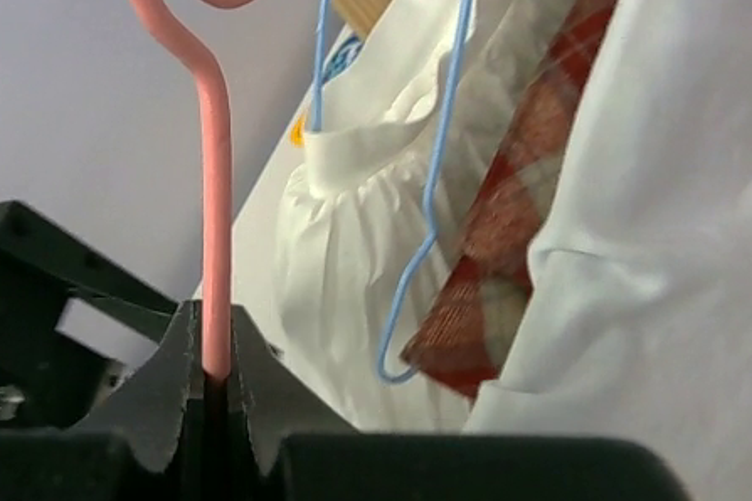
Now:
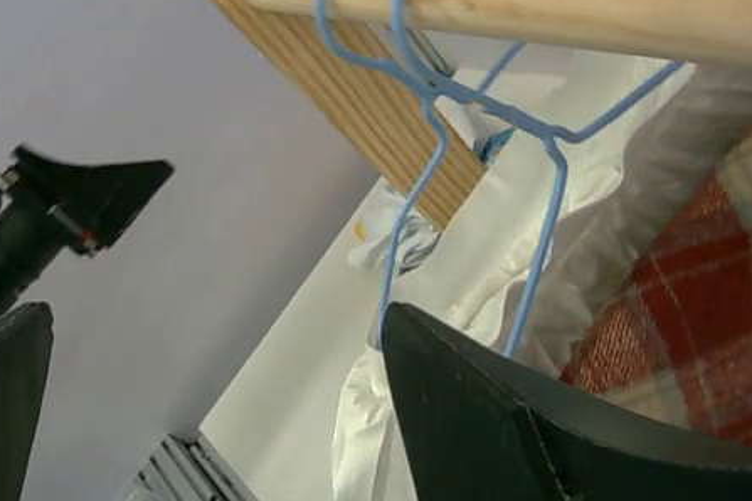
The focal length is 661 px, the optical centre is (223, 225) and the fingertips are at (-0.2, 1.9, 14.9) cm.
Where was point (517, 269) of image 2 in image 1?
[441, 71]
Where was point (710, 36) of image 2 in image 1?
out of view
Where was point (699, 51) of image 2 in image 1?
out of view
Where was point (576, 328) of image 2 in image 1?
[500, 126]
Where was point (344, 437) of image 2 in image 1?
[287, 251]
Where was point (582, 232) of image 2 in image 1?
[499, 20]
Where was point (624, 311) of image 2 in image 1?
[548, 83]
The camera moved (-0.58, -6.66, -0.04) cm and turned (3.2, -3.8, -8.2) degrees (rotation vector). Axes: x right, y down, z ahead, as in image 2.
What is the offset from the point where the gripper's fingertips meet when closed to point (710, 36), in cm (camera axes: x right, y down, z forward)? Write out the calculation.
Same point in image 1: out of view, so can't triangulate
Depth ~ 14.3 cm
Right of the camera ~ 10.7 cm
Down from the camera ~ -4.2 cm
Offset = (right, down, depth) - fingertips = (10.7, -4.2, 14.3) - (-0.2, 1.9, 14.9) = (10.9, -6.1, -0.6) cm
Would closing now pinch that exact spot? no
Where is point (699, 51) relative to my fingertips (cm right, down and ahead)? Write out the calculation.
Same point in image 1: out of view, so can't triangulate
Depth ~ 14.7 cm
Right of the camera = (x - centre x) * depth / focal length = (699 - 223) * 14.7 / 661 = 10.6 cm
Down from the camera = (y - centre y) * depth / focal length = (51 - 225) * 14.7 / 661 = -3.9 cm
Offset = (right, down, depth) - fingertips = (10.6, -3.9, 14.7) - (-0.2, 1.9, 14.9) = (10.8, -5.8, -0.2) cm
Would closing now pinch that exact spot? no
